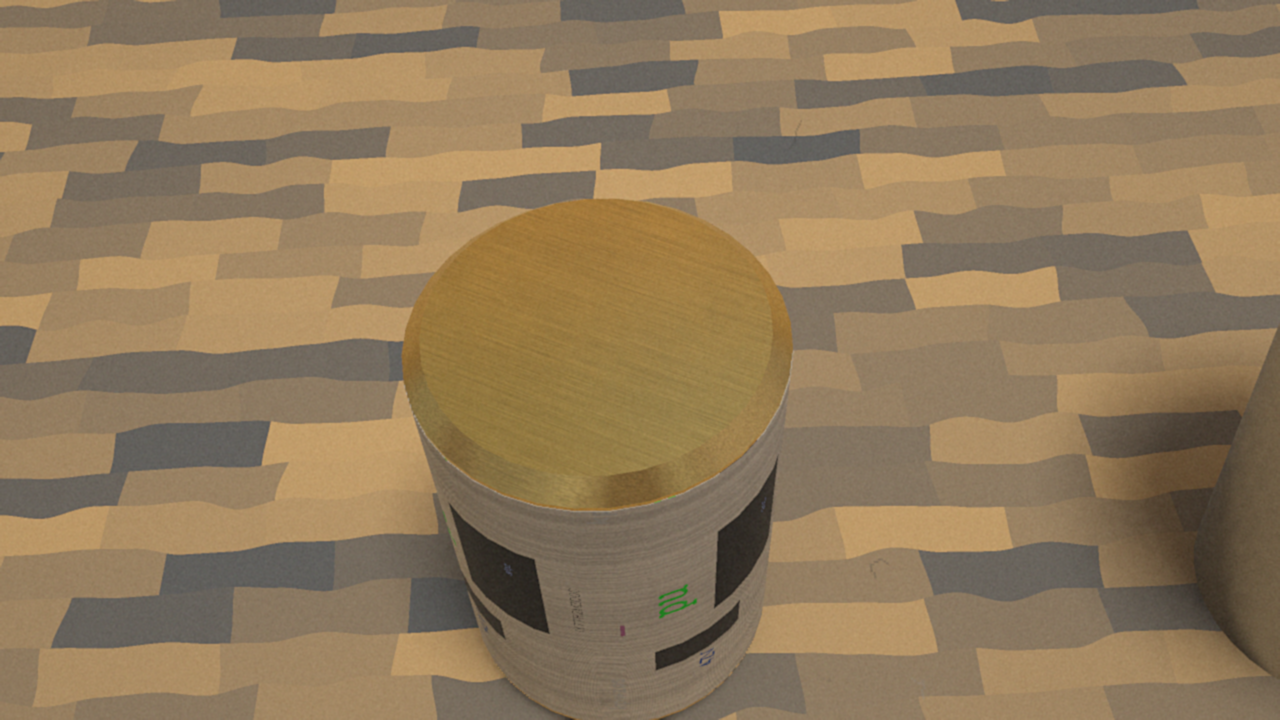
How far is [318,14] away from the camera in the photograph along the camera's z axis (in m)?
0.464

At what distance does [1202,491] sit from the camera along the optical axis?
32.9 centimetres

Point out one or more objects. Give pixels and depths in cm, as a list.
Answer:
- can [605,447]: 21.2 cm

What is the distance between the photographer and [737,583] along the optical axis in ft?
0.848

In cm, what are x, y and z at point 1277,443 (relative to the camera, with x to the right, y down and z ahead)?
(13.2, 1.7, 25.4)

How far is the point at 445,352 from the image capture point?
22.6cm

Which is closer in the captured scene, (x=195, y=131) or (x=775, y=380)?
(x=775, y=380)

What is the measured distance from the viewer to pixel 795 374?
35.6 centimetres

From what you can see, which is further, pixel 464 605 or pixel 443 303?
pixel 464 605

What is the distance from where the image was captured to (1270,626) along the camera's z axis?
28.4cm

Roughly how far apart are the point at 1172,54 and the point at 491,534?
1.092 ft

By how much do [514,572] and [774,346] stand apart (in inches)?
2.64

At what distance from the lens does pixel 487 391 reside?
220 millimetres

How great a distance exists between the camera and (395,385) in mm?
358

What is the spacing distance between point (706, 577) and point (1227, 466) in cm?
13.5

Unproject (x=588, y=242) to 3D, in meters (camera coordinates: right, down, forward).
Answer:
(-0.010, -0.023, 0.241)

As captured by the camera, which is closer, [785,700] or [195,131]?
[785,700]

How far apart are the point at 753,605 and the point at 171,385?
188 mm
